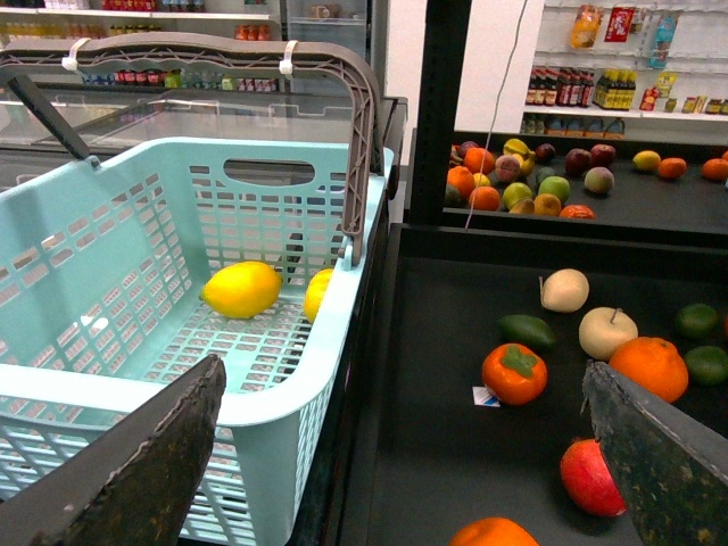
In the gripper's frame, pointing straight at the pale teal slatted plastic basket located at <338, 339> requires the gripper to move down.
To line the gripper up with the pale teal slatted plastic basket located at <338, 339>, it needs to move 0.021 m left.
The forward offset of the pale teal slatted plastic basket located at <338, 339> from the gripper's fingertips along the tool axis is 0.098 m.
